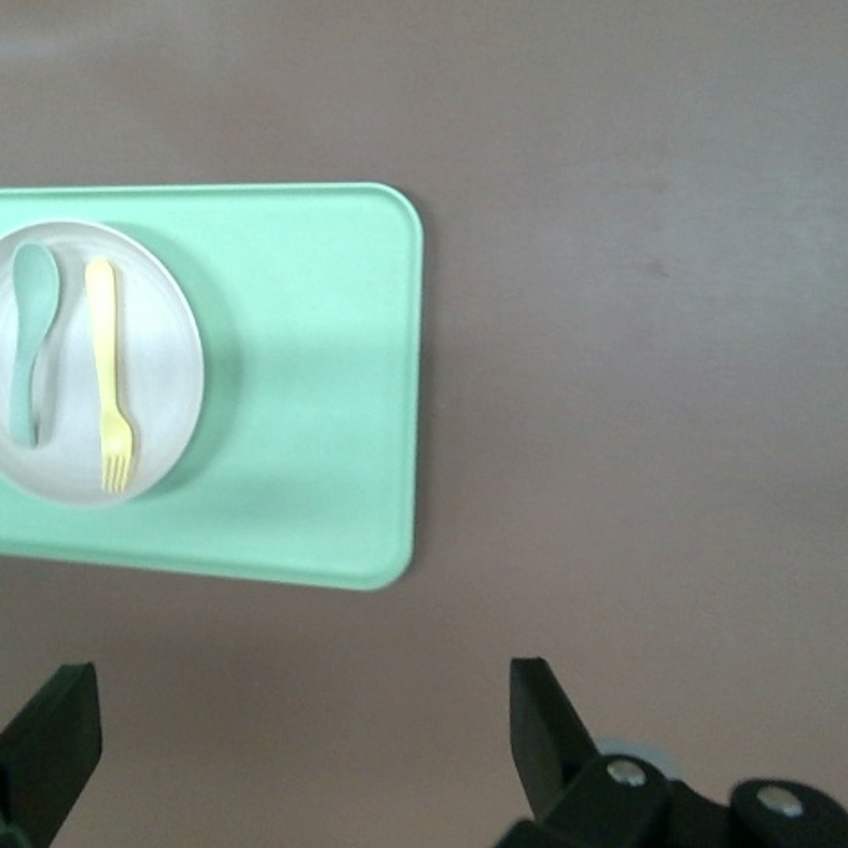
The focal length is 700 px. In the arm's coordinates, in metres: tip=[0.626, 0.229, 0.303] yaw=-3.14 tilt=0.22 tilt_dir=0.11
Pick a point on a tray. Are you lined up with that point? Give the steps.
Tray: at (288, 487)
Where the gripper would land: (432, 443)
Gap right in the image ≈ -0.098 m
Gap up in the image ≈ -0.033 m
Image right, in the arm's axes = (cos(yaw), sin(yaw)) = (cos(-3.14), sin(-3.14)) = (-1.000, -0.002)
Image up, in the arm's axes = (-sin(yaw), cos(yaw)) = (0.002, -1.000)
Move = gap right * image right + gap up * image up = -0.098 * (-1.000, -0.002) + (-0.033) * (0.002, -1.000) = (0.098, 0.033) m
Target = tip + move = (0.626, 0.229) + (0.098, 0.033) = (0.724, 0.262) m
Length of the move = sqrt(0.098^2 + 0.033^2) = 0.103 m
Lined up (within 0.02 m)? 0.103 >= 0.02, so no
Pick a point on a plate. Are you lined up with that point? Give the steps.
Plate: at (160, 346)
Where the gripper would land: (432, 443)
Gap right in the image ≈ -0.187 m
Gap up in the image ≈ 0.064 m
Image right, in the arm's axes = (cos(yaw), sin(yaw)) = (cos(-3.14), sin(-3.14)) = (-1.000, -0.002)
Image up, in the arm's axes = (-sin(yaw), cos(yaw)) = (0.002, -1.000)
Move = gap right * image right + gap up * image up = -0.187 * (-1.000, -0.002) + 0.064 * (0.002, -1.000) = (0.187, -0.064) m
Target = tip + move = (0.626, 0.229) + (0.187, -0.064) = (0.813, 0.165) m
Length of the move = sqrt(0.187^2 + (-0.064)^2) = 0.198 m
Lined up (within 0.02 m)? 0.198 >= 0.02, so no
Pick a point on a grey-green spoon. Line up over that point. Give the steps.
Grey-green spoon: at (35, 268)
Where the gripper would land: (432, 443)
Gap right in the image ≈ -0.267 m
Gap up in the image ≈ 0.118 m
Image right, in the arm's axes = (cos(yaw), sin(yaw)) = (cos(-3.14), sin(-3.14)) = (-1.000, -0.002)
Image up, in the arm's axes = (-sin(yaw), cos(yaw)) = (0.002, -1.000)
Move = gap right * image right + gap up * image up = -0.267 * (-1.000, -0.002) + 0.118 * (0.002, -1.000) = (0.267, -0.117) m
Target = tip + move = (0.626, 0.229) + (0.267, -0.117) = (0.893, 0.112) m
Length of the move = sqrt(0.267^2 + (-0.117)^2) = 0.292 m
Lined up before moving (within 0.02 m)? 0.292 >= 0.02, so no
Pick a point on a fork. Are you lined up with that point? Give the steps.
Fork: at (116, 431)
Where the gripper would land: (432, 443)
Gap right in the image ≈ -0.222 m
Gap up in the image ≈ 0.004 m
Image right, in the arm's axes = (cos(yaw), sin(yaw)) = (cos(-3.14), sin(-3.14)) = (-1.000, -0.002)
Image up, in the arm's axes = (-sin(yaw), cos(yaw)) = (0.002, -1.000)
Move = gap right * image right + gap up * image up = -0.222 * (-1.000, -0.002) + 0.004 * (0.002, -1.000) = (0.222, -0.004) m
Target = tip + move = (0.626, 0.229) + (0.222, -0.004) = (0.848, 0.225) m
Length of the move = sqrt(0.222^2 + (-0.004)^2) = 0.222 m
Lined up (within 0.02 m)? 0.222 >= 0.02, so no
